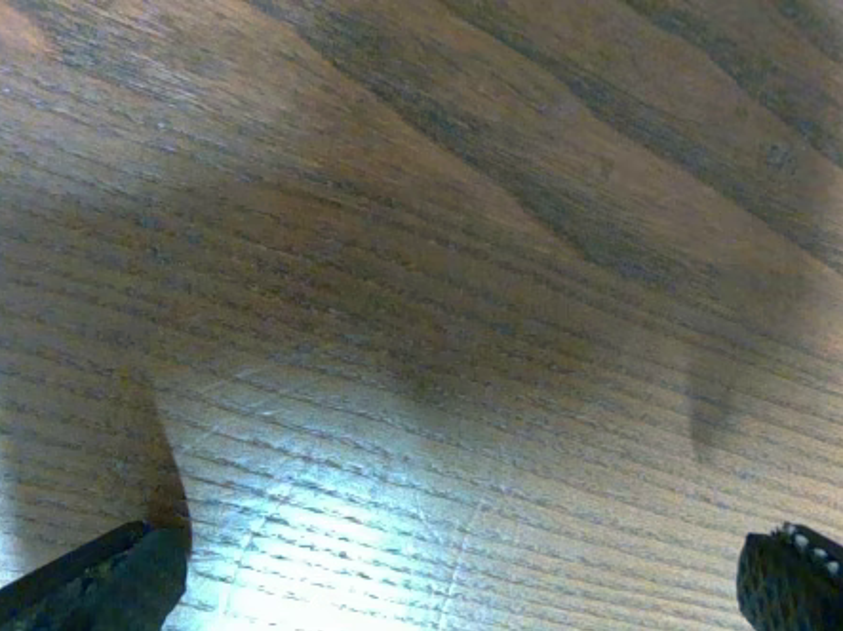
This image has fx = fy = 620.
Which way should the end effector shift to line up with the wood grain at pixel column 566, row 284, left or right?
right

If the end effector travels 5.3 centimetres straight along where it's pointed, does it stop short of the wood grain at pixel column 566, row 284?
no

